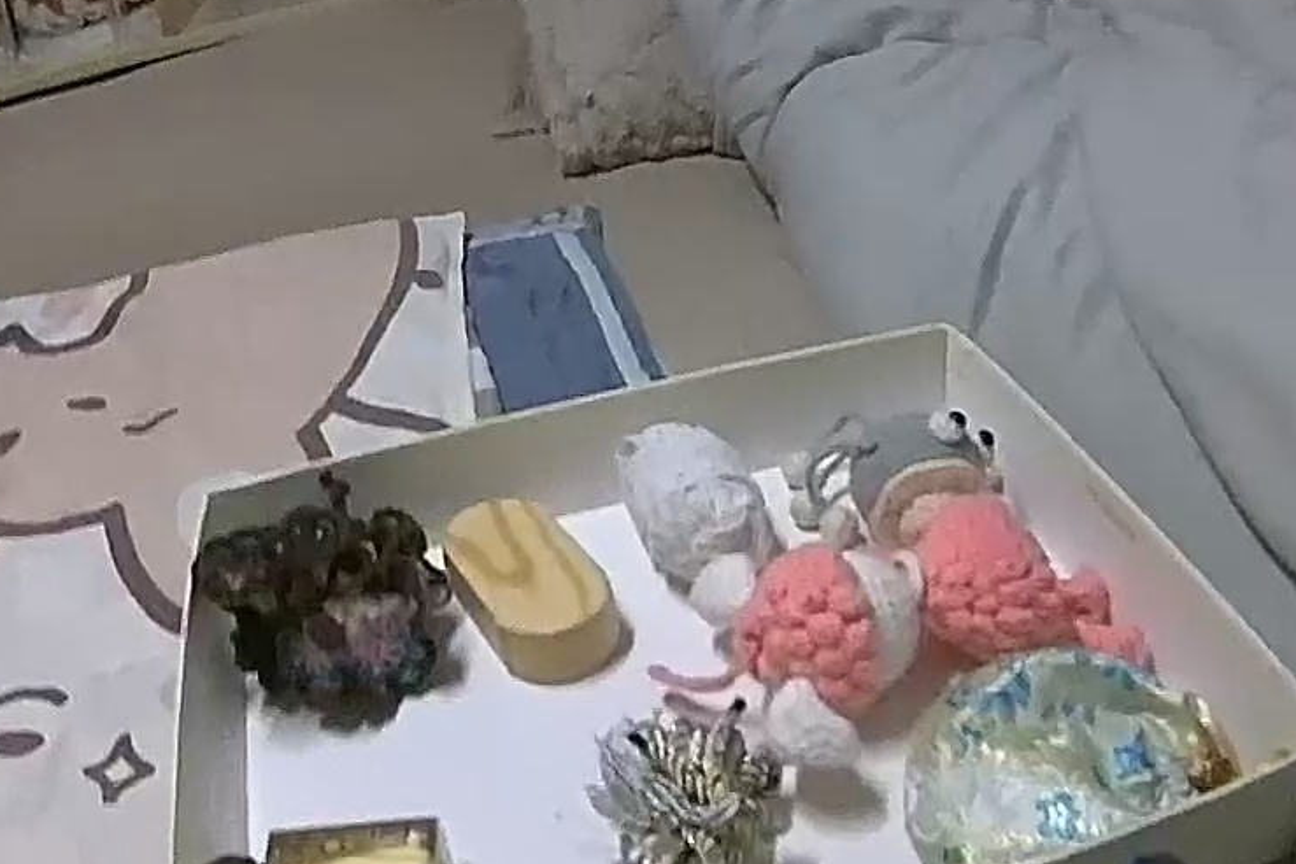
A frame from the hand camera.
Question: Quick check: the wooden oval block wider than 0.08 metres?
(1) Yes
(2) No
Answer: 2

Question: Depth of the wooden oval block from the viewer?
(1) 0.455 metres
(2) 0.291 metres
Answer: 1

Question: How far does the white tray lie from the point of view of this shot?
(1) 0.757 metres
(2) 0.427 metres
Answer: 2

